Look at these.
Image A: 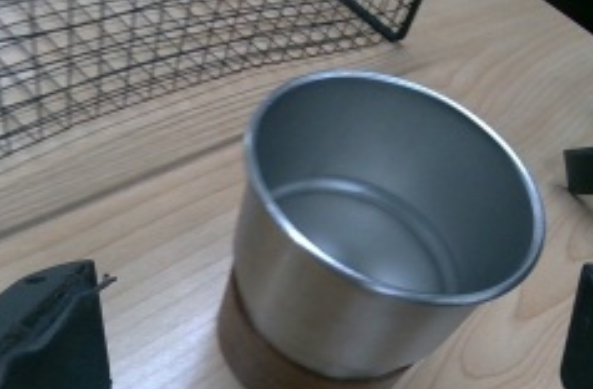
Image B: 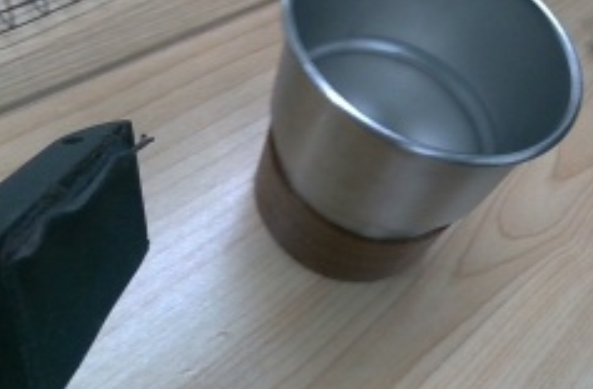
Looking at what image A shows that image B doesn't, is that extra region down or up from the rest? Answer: up
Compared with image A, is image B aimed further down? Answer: yes
